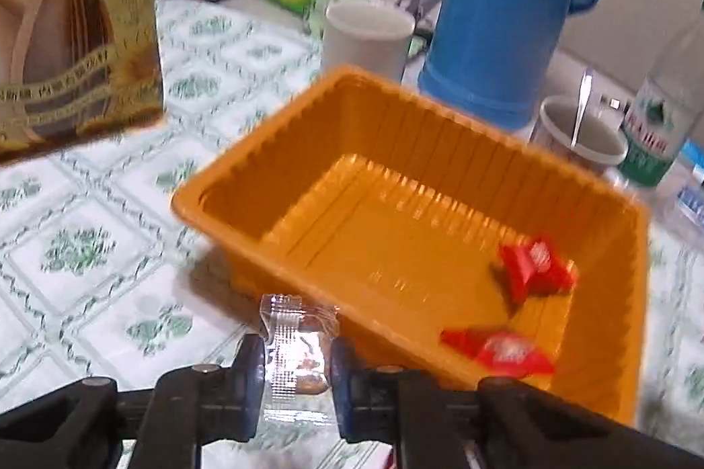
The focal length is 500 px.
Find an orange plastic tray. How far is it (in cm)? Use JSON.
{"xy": [401, 115], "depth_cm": 37.8}
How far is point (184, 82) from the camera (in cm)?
47.0
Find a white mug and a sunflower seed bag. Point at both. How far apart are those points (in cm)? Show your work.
White mug: at (367, 38), depth ≈ 40.5 cm
Sunflower seed bag: at (24, 28), depth ≈ 29.3 cm
Difference across the image ≈ 25.0 cm
Depth difference = 40.5 - 29.3 = 11.2 cm
Total distance = sqrt(difference across the image^2 + depth difference^2) = sqrt(25.0^2 + 11.2^2) = 27.4 cm
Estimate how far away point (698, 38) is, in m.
0.286
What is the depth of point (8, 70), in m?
0.309
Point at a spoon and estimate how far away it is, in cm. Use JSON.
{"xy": [579, 129], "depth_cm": 40.3}
